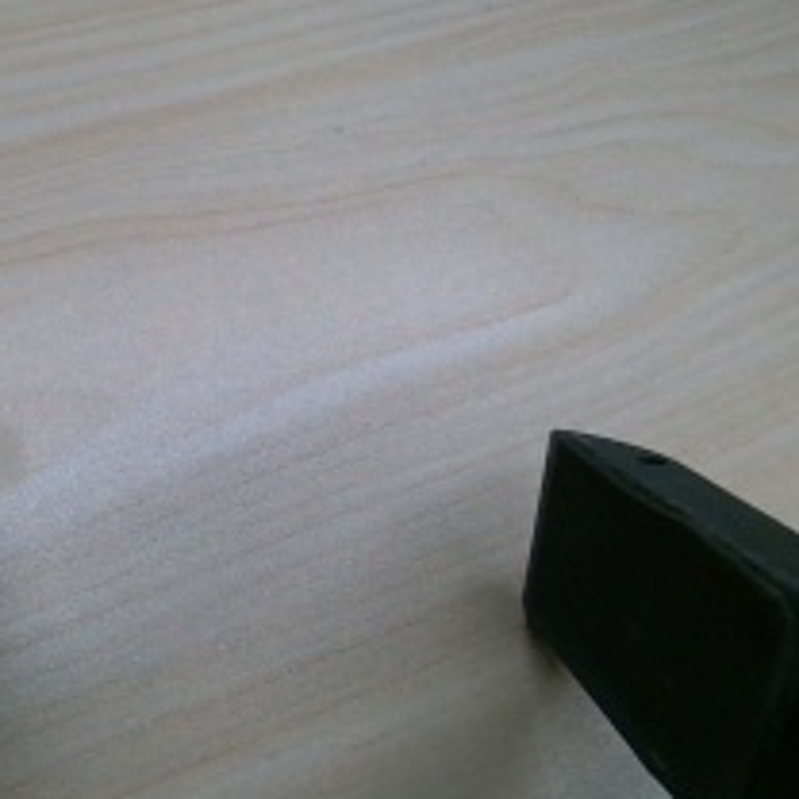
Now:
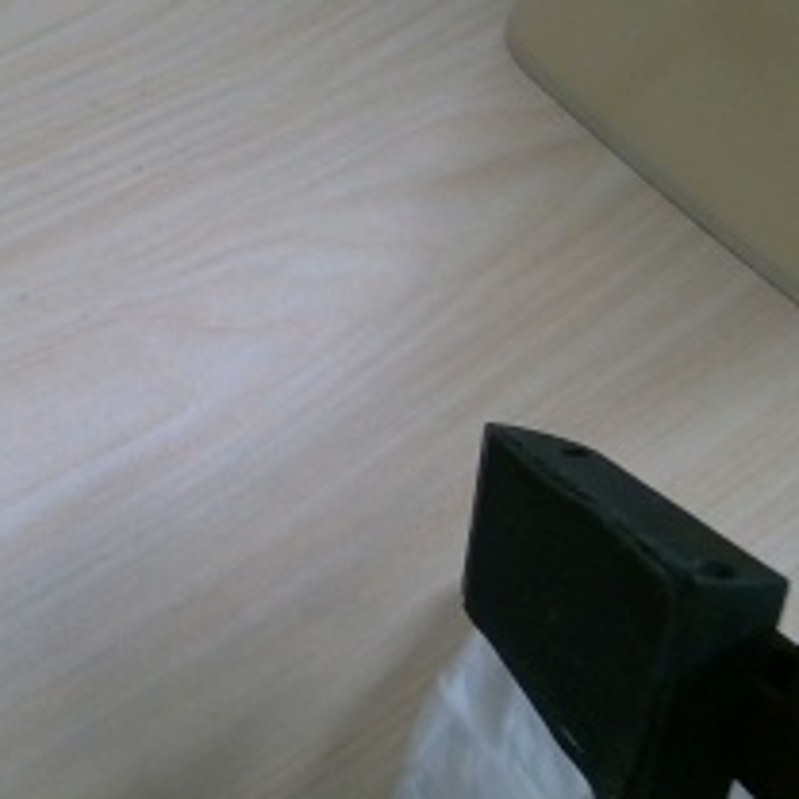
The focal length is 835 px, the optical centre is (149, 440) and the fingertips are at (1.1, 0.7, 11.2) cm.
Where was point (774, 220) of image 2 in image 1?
out of view
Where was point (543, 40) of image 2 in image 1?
out of view
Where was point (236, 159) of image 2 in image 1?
[624, 14]
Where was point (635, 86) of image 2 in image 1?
out of view
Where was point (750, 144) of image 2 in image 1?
out of view
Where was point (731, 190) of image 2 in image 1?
out of view
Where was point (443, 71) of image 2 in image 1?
out of view
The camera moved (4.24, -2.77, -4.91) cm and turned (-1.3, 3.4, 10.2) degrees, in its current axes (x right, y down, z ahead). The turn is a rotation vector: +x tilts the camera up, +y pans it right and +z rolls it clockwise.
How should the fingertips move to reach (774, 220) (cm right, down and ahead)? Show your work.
In image 1: out of view, so can't triangulate
Depth ≈ 17.7 cm
Right of the camera ≈ 13.4 cm
Down from the camera ≈ -4.7 cm
From the fingertips = (right, down, depth) - fingertips = (13.4, -4.7, 17.7) - (1.1, 0.7, 11.2) = (12.3, -5.4, 6.5) cm
Would closing now pinch that exact spot? no
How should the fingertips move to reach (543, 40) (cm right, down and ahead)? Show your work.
In image 1: out of view, so can't triangulate
Depth ≈ 20.7 cm
Right of the camera ≈ 9.9 cm
Down from the camera ≈ -10.0 cm
From the fingertips = (right, down, depth) - fingertips = (9.9, -10.0, 20.7) - (1.1, 0.7, 11.2) = (8.8, -10.7, 9.5) cm
Would closing now pinch that exact spot? no
